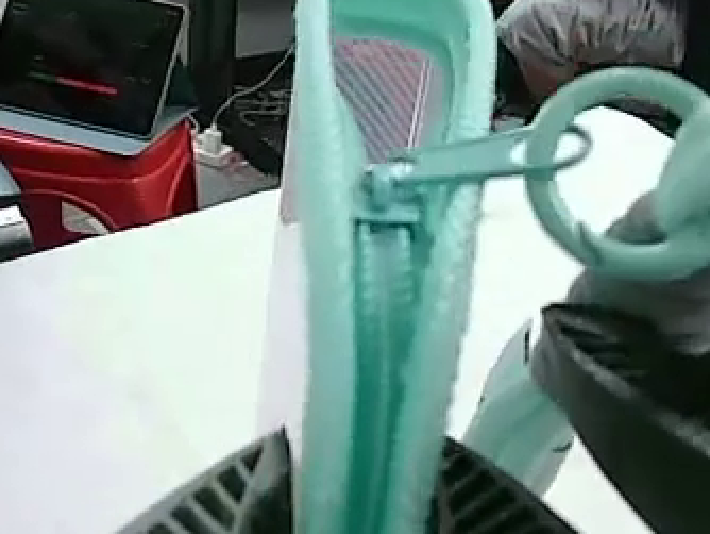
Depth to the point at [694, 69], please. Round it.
around 161cm
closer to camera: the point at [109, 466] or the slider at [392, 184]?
the slider at [392, 184]
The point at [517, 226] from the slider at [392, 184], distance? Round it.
around 45cm
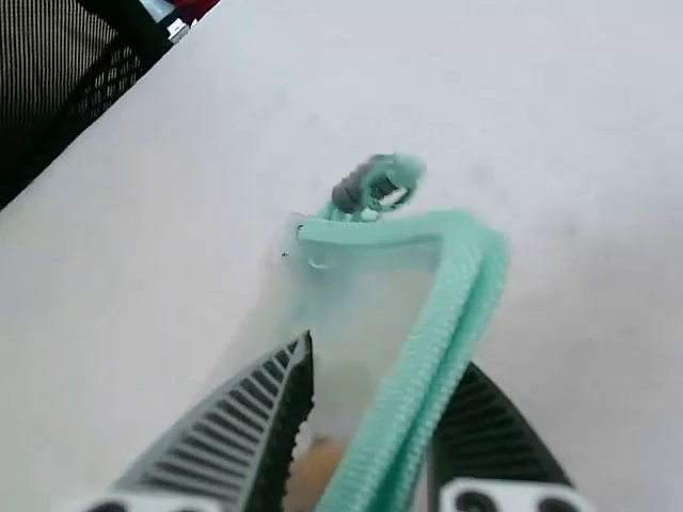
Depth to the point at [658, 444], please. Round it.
around 16cm
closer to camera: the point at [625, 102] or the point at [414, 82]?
the point at [625, 102]
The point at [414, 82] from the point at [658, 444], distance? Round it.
around 19cm
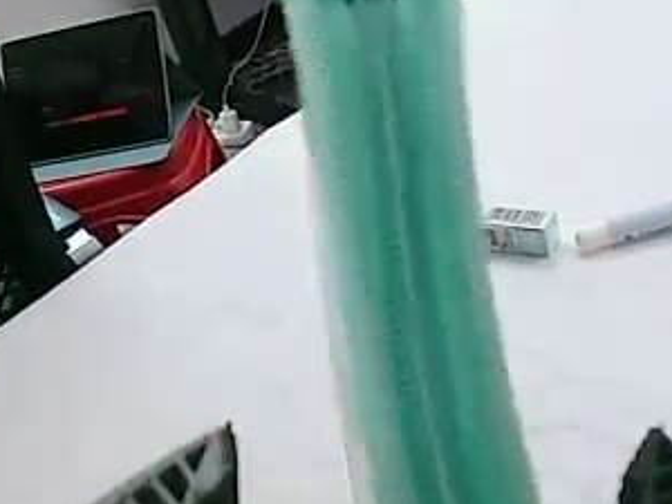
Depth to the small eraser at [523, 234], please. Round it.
around 48cm
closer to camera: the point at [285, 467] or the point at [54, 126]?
the point at [285, 467]
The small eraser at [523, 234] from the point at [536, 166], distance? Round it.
around 7cm
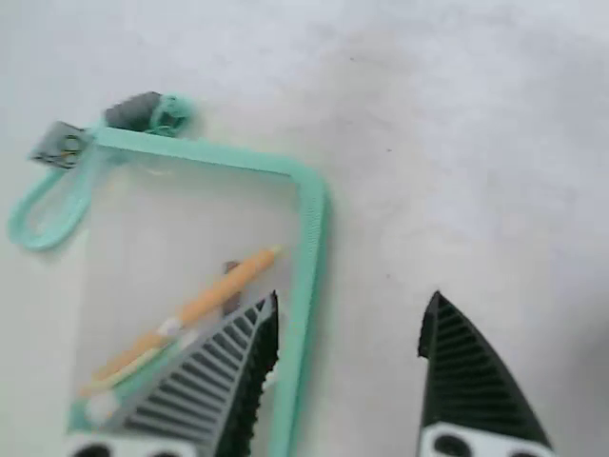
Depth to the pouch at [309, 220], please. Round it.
around 22cm
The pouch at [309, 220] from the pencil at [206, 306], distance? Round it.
around 8cm
